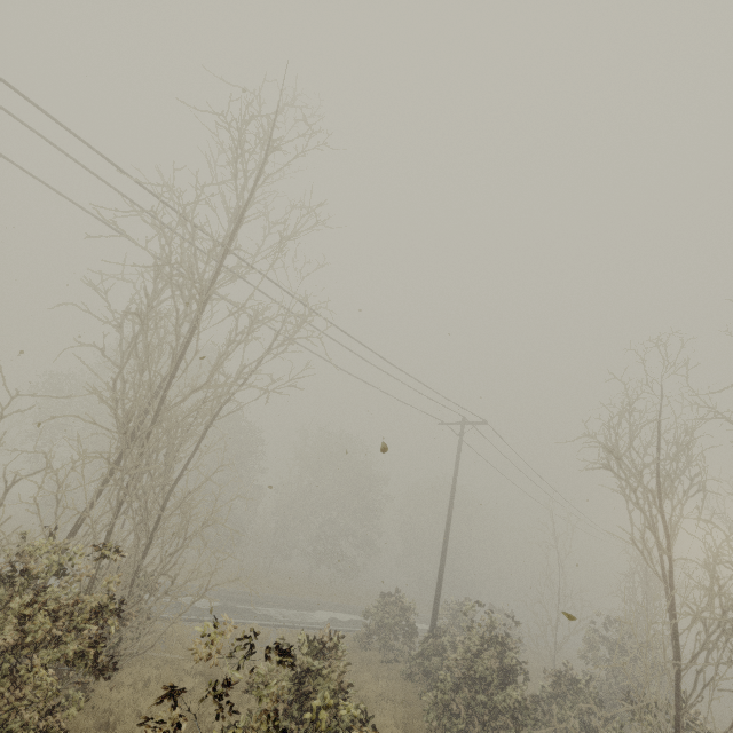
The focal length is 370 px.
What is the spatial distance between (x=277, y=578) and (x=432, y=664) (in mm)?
23078

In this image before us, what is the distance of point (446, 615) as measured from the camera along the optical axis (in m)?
21.9

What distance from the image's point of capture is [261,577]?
3209cm

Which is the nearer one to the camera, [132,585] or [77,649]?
[77,649]

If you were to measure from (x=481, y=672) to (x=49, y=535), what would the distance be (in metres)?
12.1

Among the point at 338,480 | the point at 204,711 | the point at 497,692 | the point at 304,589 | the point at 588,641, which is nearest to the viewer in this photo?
the point at 204,711

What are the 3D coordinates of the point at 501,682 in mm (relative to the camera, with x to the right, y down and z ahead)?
(4263, 9995, 11609)

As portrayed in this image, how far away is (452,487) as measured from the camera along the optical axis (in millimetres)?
18781

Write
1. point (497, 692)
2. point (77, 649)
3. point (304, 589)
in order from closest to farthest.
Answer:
point (77, 649) → point (497, 692) → point (304, 589)

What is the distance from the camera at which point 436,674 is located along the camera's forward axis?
558 inches

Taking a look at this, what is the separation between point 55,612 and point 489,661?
11563mm

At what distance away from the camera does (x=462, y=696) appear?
1118cm

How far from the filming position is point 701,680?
34438 mm

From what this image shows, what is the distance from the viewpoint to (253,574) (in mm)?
32094

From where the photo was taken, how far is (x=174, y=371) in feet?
27.2

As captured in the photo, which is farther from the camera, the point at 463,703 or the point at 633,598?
the point at 633,598

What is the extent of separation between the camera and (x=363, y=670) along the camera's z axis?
14.7 metres

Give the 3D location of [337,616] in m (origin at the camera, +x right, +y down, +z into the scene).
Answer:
(-1.94, 16.60, 24.31)

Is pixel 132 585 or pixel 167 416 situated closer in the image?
pixel 132 585

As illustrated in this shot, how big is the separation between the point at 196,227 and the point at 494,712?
635 inches
